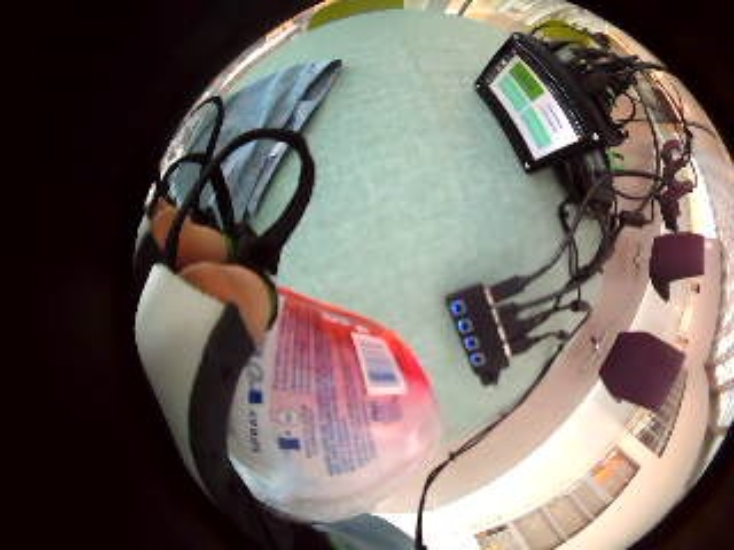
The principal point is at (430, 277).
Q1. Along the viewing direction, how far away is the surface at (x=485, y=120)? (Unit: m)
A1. approx. 0.155 m

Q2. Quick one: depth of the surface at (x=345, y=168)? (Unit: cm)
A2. approx. 14.4 cm

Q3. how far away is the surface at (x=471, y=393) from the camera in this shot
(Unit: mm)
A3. approx. 212 mm

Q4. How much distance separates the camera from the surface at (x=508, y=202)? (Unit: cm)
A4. approx. 17.6 cm

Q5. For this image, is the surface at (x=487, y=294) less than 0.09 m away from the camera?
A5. nope

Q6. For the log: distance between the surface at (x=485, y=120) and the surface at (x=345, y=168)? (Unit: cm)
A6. approx. 15.9 cm

